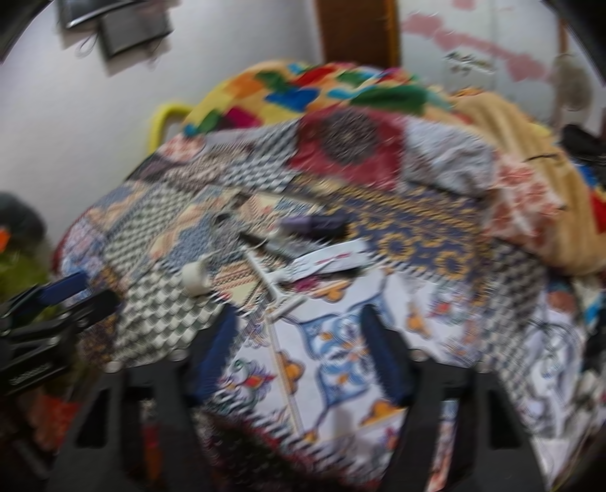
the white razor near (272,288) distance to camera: 9.5 inches
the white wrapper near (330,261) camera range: 9.3 inches
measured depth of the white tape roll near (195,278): 9.3 inches
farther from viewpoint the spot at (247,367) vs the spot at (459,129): The spot at (459,129)
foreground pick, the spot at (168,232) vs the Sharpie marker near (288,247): The Sharpie marker near (288,247)
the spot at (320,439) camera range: 5.8 inches
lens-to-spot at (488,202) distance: 10.5 inches
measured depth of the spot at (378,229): 10.8 inches
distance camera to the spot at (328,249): 9.4 inches
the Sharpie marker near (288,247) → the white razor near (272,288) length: 2.1 inches
